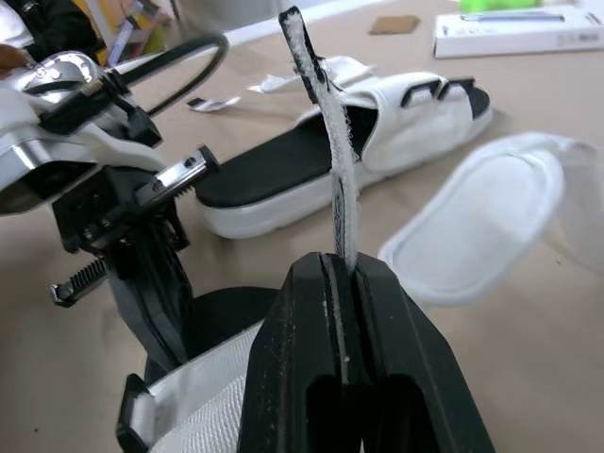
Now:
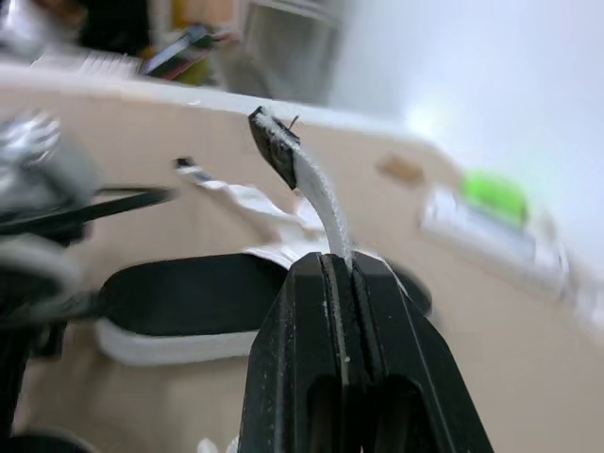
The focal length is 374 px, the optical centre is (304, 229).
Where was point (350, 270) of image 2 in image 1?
on the gripper
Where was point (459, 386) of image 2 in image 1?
on the gripper
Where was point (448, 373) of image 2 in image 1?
on the gripper
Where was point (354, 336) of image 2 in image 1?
on the gripper
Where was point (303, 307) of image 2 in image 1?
on the gripper
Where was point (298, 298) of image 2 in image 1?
on the gripper
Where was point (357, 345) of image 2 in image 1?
on the gripper
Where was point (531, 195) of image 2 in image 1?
out of view
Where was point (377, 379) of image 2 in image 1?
on the gripper
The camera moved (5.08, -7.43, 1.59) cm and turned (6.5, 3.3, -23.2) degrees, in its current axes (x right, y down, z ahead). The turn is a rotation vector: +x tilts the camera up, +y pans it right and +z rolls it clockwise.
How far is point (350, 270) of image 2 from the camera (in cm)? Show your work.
Match in image 1: it moves with the camera, so can't triangulate
Depth ≈ 8.0 cm
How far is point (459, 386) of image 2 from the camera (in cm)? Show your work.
Match in image 1: it moves with the camera, so can't triangulate
Depth ≈ 5.8 cm
